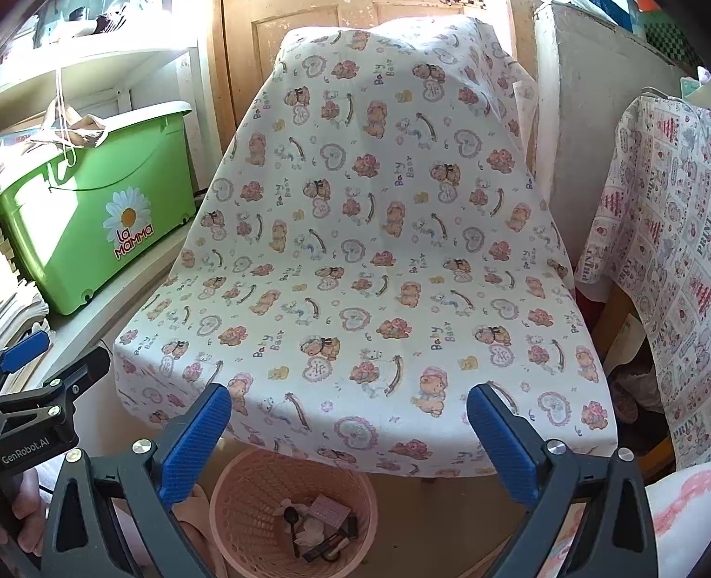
<question>The surface at (x=205, y=322) — depth (cm)? No need to be exact. Number only.</question>
<answer>30</answer>
<question>Tell me the distance from the viewpoint to the trash at (x=316, y=525). Answer in cm. No need to be exact. Number only.</question>
<answer>41</answer>
<question>what depth is the surface at (x=199, y=312) at
Answer in cm. No need to be exact. Number only.</question>
<answer>32</answer>
<question>What's the range from the camera to the surface at (x=437, y=68) (cm)? No need to be exact. Number only.</question>
<answer>25</answer>
<question>Pick the farther one: the surface at (x=227, y=385) or the surface at (x=435, y=501).</question>
<answer>surface at (x=435, y=501)</answer>
